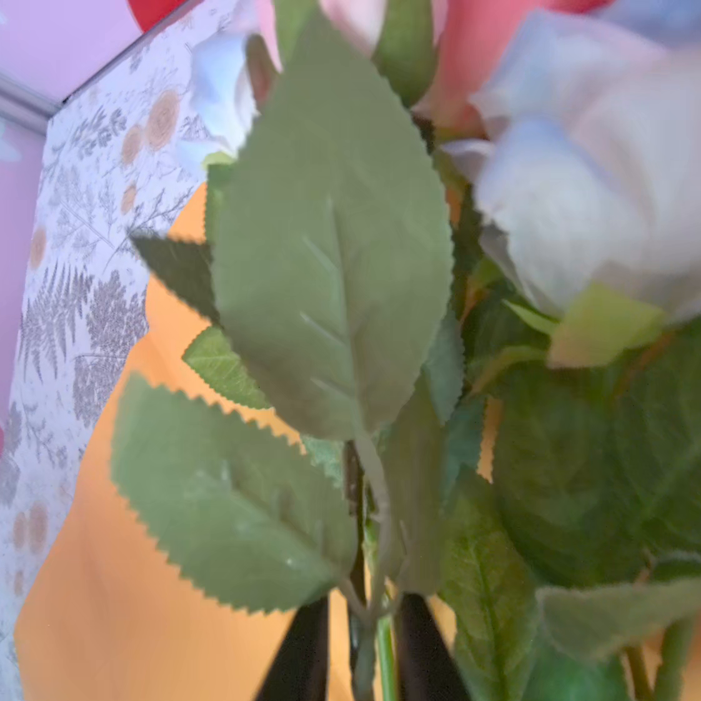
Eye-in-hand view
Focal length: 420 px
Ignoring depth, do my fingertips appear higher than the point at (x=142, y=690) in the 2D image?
Yes.

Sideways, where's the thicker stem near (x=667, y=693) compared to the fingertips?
7.1 cm right to line up with the thicker stem near (x=667, y=693).

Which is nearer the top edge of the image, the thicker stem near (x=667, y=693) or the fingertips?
The fingertips are nearer the top of the image than the thicker stem near (x=667, y=693).

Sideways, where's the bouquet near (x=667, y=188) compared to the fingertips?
4.6 cm right to line up with the bouquet near (x=667, y=188).

